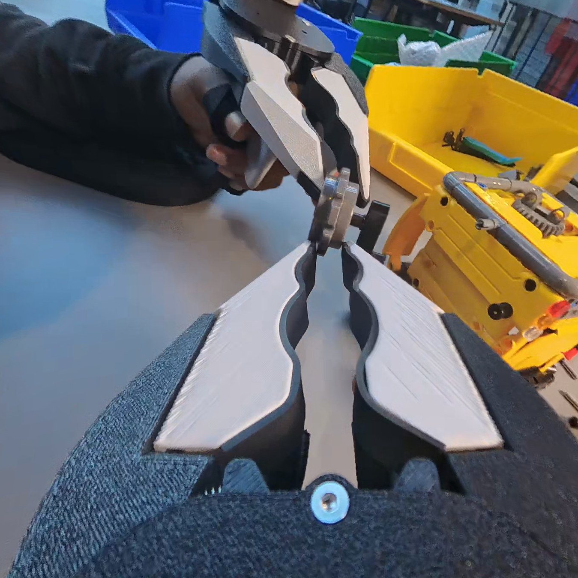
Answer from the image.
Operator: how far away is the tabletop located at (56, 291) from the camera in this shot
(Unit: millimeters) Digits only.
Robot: 226
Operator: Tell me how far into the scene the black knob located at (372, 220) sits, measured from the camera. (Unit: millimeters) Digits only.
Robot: 147
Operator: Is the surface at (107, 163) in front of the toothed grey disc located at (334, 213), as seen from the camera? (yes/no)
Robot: no
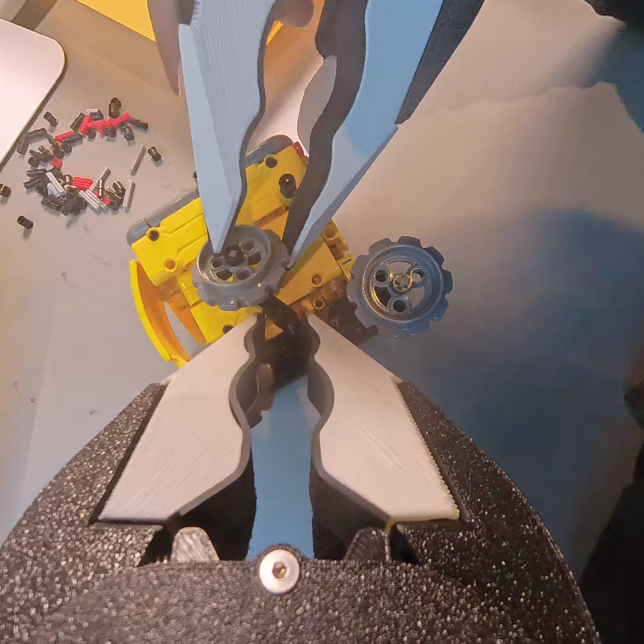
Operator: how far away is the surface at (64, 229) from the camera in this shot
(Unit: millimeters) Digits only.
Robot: 270
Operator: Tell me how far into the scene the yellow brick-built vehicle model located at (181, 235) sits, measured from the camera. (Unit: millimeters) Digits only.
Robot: 161
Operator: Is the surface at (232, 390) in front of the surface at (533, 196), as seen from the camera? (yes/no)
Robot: yes
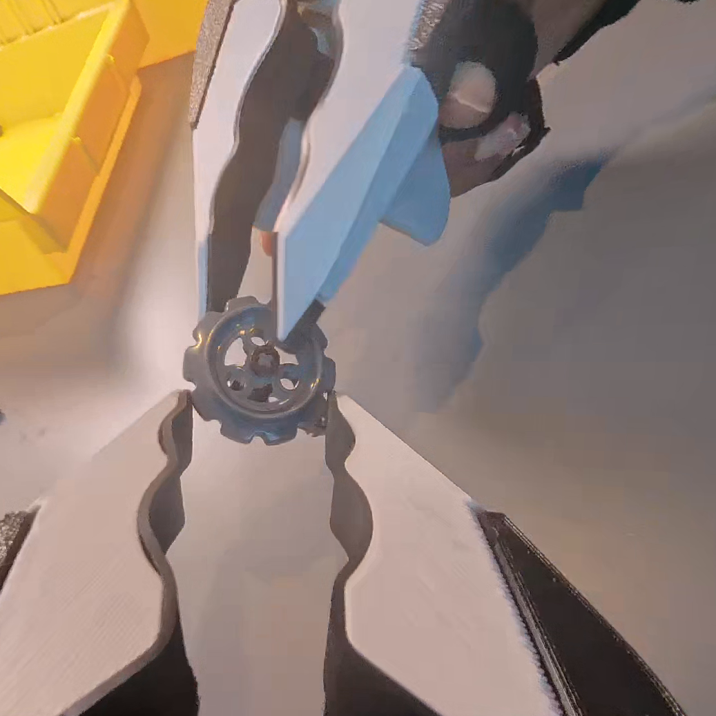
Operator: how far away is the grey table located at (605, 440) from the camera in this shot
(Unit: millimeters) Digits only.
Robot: 198
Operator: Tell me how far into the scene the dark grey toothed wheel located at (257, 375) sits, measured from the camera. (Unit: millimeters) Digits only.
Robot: 141
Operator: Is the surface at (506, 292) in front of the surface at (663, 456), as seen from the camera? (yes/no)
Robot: no
